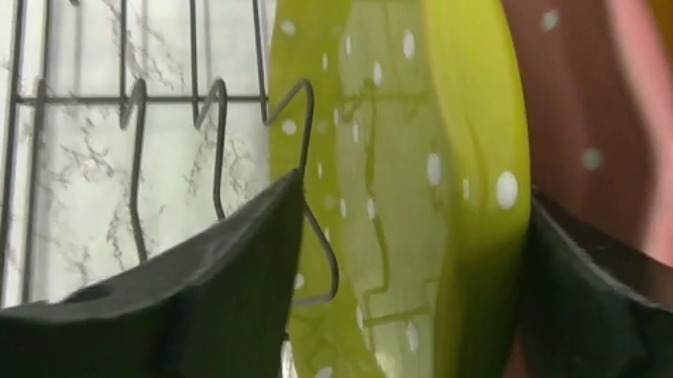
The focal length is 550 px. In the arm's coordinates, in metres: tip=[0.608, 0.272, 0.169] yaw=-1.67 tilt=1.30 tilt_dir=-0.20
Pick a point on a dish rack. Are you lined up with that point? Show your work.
Dish rack: at (117, 112)
Where the gripper would land if lowered vertically: (400, 186)
Offset right in the image ≈ -0.094 m
Offset up in the image ≈ 0.063 m
Image right, in the arm's axes = (cos(yaw), sin(yaw)) = (cos(-1.67), sin(-1.67)) = (-0.099, -0.995)
Image up, in the arm's axes = (-sin(yaw), cos(yaw)) = (0.995, -0.099)
Move = offset right * image right + offset up * image up = -0.094 * (-0.099, -0.995) + 0.063 * (0.995, -0.099) = (0.072, 0.087) m
Target = tip + move = (0.608, 0.272) + (0.072, 0.087) = (0.680, 0.359) m
Length of the move = sqrt(0.072^2 + 0.087^2) = 0.113 m
Lined up (within 0.02 m)? 0.113 >= 0.02, so no
